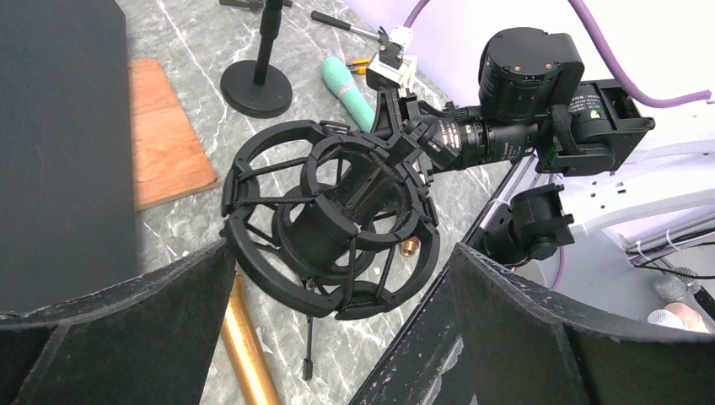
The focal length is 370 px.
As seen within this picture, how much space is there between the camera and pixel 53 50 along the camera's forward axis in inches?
13.08

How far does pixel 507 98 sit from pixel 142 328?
0.932 ft

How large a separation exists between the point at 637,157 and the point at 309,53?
0.53 metres

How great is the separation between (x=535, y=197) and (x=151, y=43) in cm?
60.2

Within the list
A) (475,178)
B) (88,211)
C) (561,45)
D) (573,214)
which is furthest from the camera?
(475,178)

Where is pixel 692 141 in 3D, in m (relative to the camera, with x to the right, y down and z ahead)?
(0.304, -0.057, 0.326)

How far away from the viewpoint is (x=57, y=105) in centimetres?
31.8

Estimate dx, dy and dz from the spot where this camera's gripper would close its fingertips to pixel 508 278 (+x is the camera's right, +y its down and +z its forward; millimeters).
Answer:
(49, 3, -47)

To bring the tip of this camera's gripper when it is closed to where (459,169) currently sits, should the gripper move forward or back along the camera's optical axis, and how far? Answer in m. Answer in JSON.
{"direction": "forward", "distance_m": 0.193}

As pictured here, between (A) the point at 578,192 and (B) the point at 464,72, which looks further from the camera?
(B) the point at 464,72

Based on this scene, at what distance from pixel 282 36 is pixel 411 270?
1.550 ft

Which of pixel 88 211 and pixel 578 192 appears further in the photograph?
pixel 578 192

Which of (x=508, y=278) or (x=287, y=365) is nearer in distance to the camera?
(x=508, y=278)

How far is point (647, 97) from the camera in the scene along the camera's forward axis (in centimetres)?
31.5

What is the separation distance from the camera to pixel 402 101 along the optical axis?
32.7cm

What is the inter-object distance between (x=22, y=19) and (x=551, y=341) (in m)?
0.44

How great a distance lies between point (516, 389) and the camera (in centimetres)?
8.6

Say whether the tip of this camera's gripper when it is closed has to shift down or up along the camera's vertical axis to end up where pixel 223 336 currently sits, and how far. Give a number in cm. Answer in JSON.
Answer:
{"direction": "down", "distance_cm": 11.8}

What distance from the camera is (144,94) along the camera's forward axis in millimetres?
484

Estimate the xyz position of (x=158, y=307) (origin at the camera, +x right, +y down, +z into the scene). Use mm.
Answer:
(-50, 26, 91)

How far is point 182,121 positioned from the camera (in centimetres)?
48.7

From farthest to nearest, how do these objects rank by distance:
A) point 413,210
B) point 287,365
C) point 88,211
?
point 287,365 → point 88,211 → point 413,210

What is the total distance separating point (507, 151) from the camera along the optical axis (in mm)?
329

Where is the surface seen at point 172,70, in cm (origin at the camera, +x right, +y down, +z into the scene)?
(-27.3, -19.9, 53.5)

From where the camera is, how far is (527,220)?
19.09 inches

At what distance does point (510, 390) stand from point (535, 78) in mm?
241

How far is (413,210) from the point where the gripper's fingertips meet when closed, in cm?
3.7
